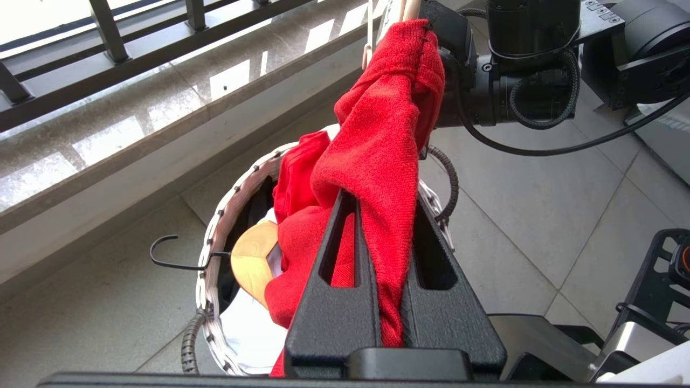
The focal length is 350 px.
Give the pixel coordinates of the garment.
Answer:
(377, 118)

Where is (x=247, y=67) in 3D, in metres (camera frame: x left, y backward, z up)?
(0.176, -0.628, 0.237)

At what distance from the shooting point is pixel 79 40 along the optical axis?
50.6 cm

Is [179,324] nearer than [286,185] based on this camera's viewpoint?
No

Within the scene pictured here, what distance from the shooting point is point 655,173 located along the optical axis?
134.1cm

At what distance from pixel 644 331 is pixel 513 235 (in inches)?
22.22

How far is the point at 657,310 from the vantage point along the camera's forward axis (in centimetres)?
50.0

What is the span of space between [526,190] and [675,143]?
2.359 feet

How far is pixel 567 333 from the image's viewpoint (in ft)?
2.26

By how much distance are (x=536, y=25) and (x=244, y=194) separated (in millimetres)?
399

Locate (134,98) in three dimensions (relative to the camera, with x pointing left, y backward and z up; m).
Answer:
(0.330, -0.546, 0.158)

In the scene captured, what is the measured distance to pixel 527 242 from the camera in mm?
1036

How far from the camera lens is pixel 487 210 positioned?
103.0 centimetres

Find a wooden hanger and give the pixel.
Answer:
[253, 258]

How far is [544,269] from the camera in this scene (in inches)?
40.15

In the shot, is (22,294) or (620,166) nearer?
(22,294)

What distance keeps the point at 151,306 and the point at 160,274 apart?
6.5cm

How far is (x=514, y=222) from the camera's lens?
1.05 m

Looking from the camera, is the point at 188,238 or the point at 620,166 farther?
the point at 620,166
